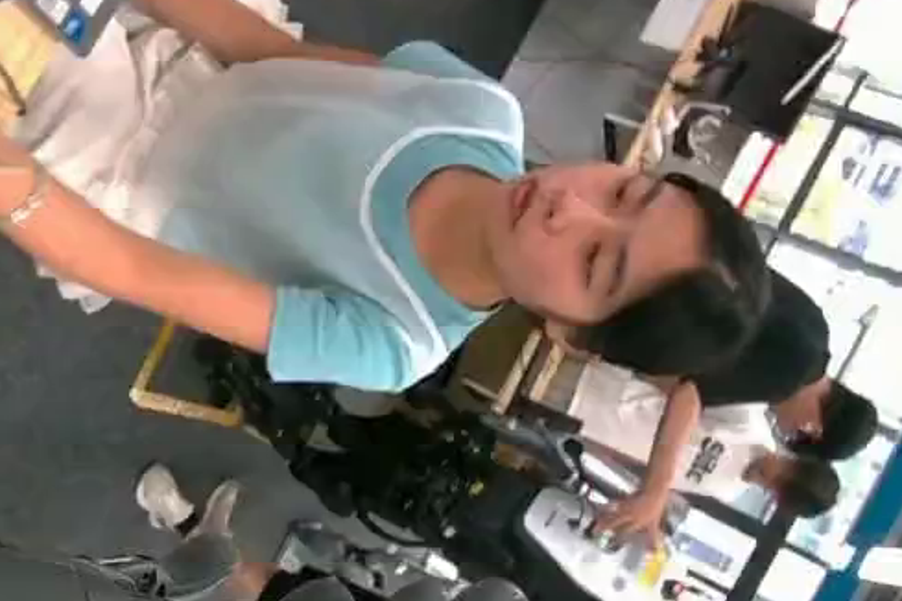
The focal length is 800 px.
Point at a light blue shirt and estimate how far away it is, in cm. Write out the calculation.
Position in the image: (316, 141)
Opposite edges: (340, 65), (340, 384)
Span in the image = 384 - 65 = 319 px
Actual span: about 39.0 cm
Depth = focal length * actual span / span in the image = 800 * 39.0 / 319 = 97.8 cm
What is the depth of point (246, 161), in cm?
97.4
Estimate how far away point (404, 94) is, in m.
0.925
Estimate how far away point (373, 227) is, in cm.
90.5
